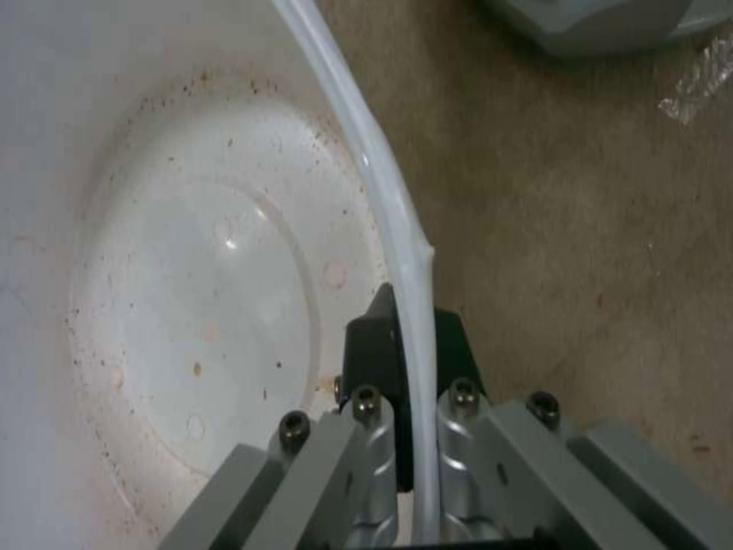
**Question:** Find the distance between the empty white container located at (192, 290) and the camera. Report lengths in cm. Reply in plain English.
**Answer:** The empty white container located at (192, 290) sits about 19.7 centimetres away.

**Question:** Between the surface at (445, 147) and the surface at (173, 146), which is further from where the shot was taken? Reply in plain English.
**Answer:** The farther one is the surface at (445, 147).

**Question:** distance camera the surface at (214, 43)
Report lengths in cm. Reply in plain English.
**Answer:** About 16.4 centimetres from the camera.

**Question:** I need to know which of the surface at (553, 284) and the surface at (337, 275) is farther from the camera. Reply in plain English.
**Answer:** The surface at (553, 284), I'd say.

**Question:** Work out how far the surface at (156, 304) is from the camera's viewpoint. Report lengths in cm. Reply in plain English.
**Answer:** It's roughly 20.1 centimetres from the lens.

**Question:** How far into the scene is the surface at (24, 210), counting from the camera? Report lengths in cm. Reply in plain English.
**Answer:** I'd estimate 18.3 centimetres.

